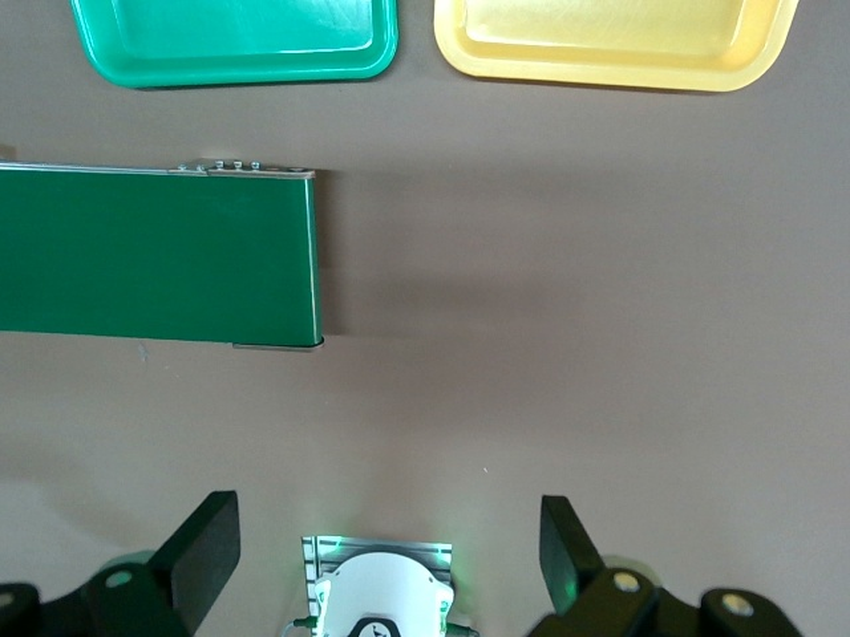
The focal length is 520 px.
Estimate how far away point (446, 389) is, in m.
0.565
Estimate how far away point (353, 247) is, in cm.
49.8
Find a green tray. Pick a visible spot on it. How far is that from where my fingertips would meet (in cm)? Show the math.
Where the fingertips would meet: pixel (394, 507), depth ≈ 16.4 cm
Green tray: pixel (140, 43), depth ≈ 42.6 cm
Ahead = object depth - fingertip depth = 42.6 - 16.4 = 26.2 cm
Right of the fingertips ≈ -23.1 cm
Down from the fingertips ≈ -29.3 cm
Distance = √(ahead² + right² + down²) = √(26.2² + (-23.1)² + (-29.3)²) = 45.6 cm
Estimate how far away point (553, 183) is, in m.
0.463
